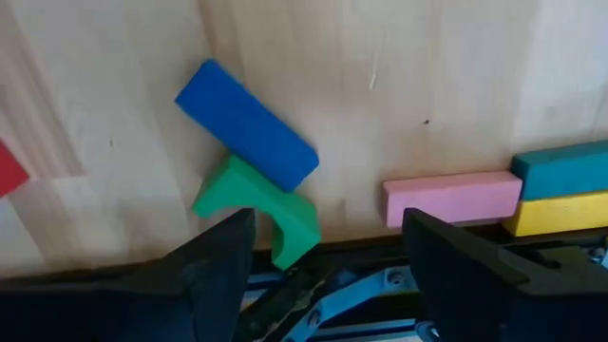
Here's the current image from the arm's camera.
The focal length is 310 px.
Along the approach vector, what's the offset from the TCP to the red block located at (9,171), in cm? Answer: 4.9cm
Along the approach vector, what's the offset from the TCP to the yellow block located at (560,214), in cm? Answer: 6.7cm
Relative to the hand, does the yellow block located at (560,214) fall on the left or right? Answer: right
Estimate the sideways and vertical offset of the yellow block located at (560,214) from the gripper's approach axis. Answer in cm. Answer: right: 14.3cm and down: 3.2cm
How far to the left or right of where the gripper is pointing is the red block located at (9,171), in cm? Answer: left: 16.0cm
